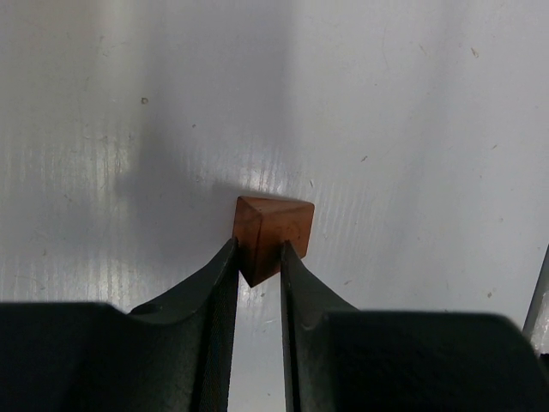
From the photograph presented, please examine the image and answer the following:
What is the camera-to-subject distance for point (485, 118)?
0.20 meters

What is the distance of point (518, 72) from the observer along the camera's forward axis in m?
0.20

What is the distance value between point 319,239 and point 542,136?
6.58 inches

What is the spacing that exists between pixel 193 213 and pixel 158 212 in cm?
1.6

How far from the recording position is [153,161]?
147mm

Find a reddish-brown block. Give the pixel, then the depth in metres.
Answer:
(274, 225), 0.144 metres

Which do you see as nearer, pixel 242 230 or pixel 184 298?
pixel 184 298

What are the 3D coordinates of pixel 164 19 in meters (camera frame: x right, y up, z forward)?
(-0.045, 0.077, 0.136)

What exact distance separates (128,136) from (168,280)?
6.9cm

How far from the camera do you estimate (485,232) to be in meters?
0.22

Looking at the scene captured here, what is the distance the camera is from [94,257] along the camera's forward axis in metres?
0.15

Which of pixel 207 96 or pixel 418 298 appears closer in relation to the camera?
pixel 207 96

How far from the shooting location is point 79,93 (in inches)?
5.24

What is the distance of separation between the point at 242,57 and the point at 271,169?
2.06 inches

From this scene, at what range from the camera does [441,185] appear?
20.0 centimetres

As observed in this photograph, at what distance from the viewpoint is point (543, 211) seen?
233 mm

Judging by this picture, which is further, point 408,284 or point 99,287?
point 408,284

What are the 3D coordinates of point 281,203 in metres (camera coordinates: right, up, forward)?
(0.004, 0.002, 0.160)
